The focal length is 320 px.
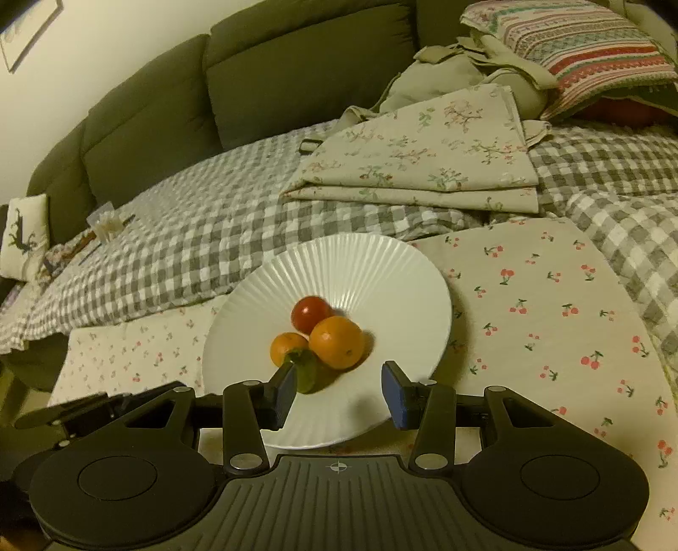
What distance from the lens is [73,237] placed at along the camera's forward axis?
89.8 cm

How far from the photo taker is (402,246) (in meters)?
0.28

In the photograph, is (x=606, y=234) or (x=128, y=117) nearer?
(x=606, y=234)

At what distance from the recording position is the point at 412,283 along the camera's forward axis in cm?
25.7

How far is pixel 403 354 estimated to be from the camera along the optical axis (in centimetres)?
22.3

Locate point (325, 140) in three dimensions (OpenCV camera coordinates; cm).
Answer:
(-2.7, -27.1, 51.3)

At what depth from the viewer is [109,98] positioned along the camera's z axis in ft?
2.40

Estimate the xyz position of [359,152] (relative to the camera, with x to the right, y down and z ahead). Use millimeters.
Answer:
(26, -192, 402)

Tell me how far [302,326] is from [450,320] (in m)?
0.12

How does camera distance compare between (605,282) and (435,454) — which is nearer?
(435,454)

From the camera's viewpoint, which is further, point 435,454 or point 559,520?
point 435,454

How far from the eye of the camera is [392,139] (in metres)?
0.42

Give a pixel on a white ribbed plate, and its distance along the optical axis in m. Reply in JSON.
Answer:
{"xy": [382, 263], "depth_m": 0.285}

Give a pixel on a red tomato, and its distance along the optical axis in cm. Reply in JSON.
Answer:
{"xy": [312, 313], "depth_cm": 26.2}

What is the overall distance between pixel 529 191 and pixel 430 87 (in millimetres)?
284

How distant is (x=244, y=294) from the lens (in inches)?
12.18

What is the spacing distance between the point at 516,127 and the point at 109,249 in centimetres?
71.2

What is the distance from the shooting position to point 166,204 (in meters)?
0.58

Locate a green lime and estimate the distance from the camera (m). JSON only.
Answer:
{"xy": [306, 373], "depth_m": 0.222}
